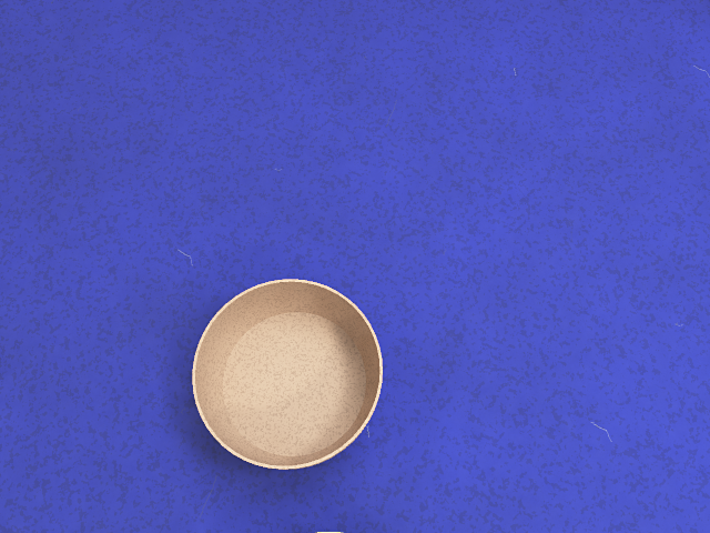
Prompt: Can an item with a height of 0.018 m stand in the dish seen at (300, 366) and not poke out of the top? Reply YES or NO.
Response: YES

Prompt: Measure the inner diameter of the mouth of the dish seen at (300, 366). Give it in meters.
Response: 0.097

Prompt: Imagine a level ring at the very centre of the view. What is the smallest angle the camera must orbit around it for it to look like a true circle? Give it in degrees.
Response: 20

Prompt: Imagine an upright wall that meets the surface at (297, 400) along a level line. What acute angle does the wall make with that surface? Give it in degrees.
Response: 90

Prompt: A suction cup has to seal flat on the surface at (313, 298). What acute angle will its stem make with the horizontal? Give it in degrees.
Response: 9

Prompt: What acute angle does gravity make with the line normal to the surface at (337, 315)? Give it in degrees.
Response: 73

